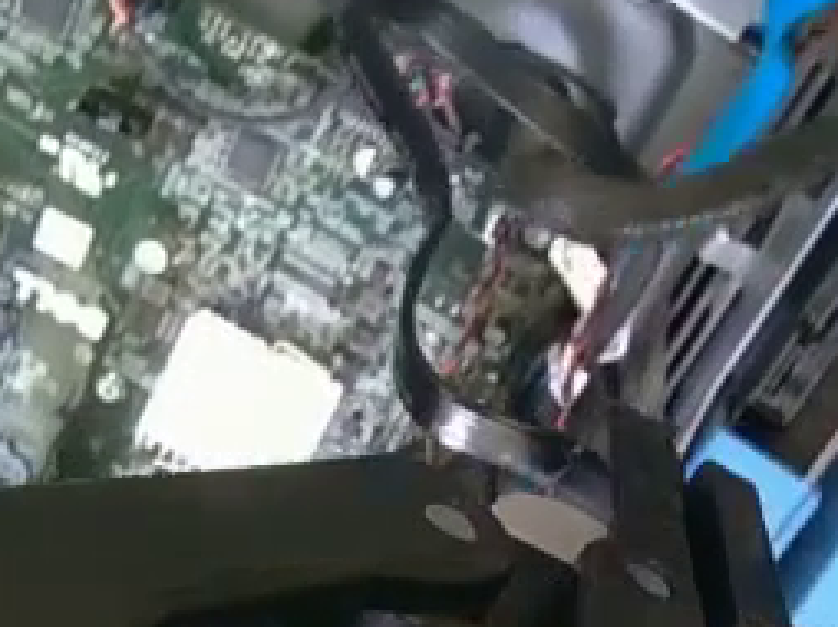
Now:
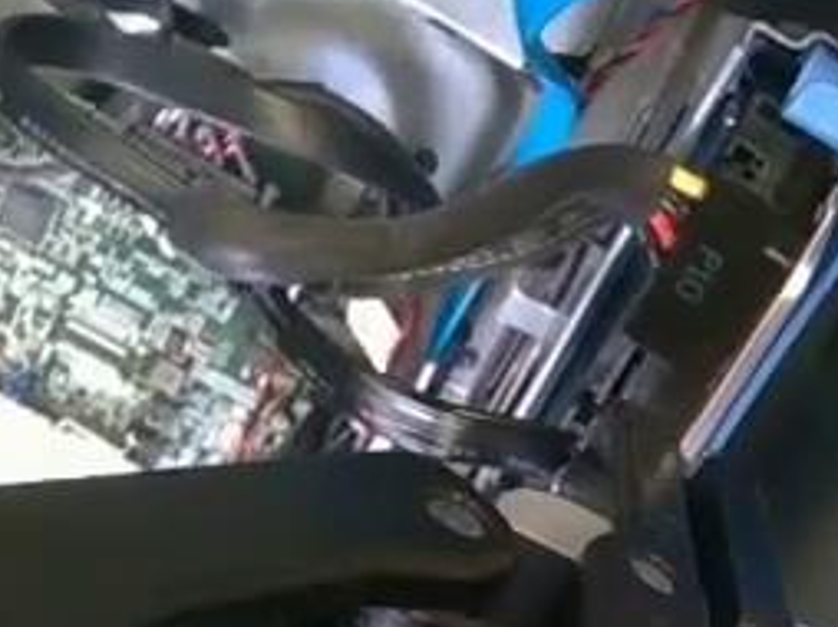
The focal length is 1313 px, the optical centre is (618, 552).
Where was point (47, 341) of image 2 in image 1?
[265, 271]
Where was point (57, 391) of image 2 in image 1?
[271, 316]
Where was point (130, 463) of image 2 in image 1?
[334, 383]
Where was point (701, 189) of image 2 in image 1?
out of view
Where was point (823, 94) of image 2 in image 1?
out of view
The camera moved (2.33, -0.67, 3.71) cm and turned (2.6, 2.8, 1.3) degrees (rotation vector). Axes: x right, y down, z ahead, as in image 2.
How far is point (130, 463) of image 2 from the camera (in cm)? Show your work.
Same point in image 1: (334, 383)
Lens distortion: small
With the camera's turn undone = (334, 383) rotated by (-2.6, -2.8, -1.3) degrees = (264, 449)
Disparity in x = 264 - 130 = 134 px
Pixels from centre = 264 - 618 = -354 px
Depth = (focal length × move right - pixels from centre × move ahead) / disparity = (1313 × 2.33 - (-354) × 3.71) / 134 = (3059.29 - (-1313.34)) / 134 = 4372.63 / 134 = 32.6 cm
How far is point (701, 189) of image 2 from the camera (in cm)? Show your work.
Same point in image 1: out of view, so can't triangulate
Depth ≈ 15.7 cm
